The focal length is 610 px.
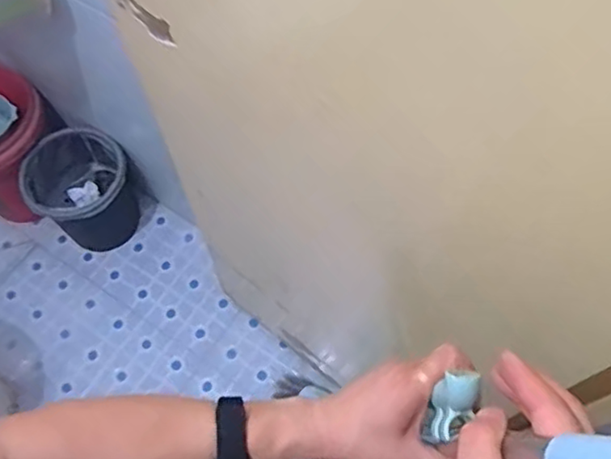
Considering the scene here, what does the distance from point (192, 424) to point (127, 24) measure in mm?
475

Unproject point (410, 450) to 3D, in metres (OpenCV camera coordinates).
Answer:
(0.078, 0.165, 0.456)

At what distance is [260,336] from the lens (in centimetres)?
140.0

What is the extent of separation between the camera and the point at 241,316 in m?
1.420

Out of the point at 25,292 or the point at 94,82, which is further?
the point at 25,292

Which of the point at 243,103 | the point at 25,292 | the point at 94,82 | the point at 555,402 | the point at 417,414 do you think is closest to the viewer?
the point at 555,402

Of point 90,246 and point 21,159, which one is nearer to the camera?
point 21,159

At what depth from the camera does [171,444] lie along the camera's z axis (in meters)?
0.431

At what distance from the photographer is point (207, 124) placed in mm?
907

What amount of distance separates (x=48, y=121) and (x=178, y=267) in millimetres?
444

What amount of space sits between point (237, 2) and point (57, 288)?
93.4 centimetres

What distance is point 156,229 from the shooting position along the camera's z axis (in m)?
1.510

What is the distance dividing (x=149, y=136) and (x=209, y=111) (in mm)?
579

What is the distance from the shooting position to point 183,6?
0.715m

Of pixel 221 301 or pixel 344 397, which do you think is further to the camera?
pixel 221 301

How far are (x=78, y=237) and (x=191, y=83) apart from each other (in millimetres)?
784

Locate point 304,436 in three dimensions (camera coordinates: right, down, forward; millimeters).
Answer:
(-1, 155, 457)

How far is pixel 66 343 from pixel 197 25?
896 millimetres

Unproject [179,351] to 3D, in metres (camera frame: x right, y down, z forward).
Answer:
(-0.290, 0.279, 1.399)

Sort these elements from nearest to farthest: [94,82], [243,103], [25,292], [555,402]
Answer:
[555,402] → [243,103] → [94,82] → [25,292]

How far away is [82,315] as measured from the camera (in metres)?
1.410

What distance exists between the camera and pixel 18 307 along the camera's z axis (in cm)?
140.9

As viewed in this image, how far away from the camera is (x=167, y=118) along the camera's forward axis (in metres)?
0.876
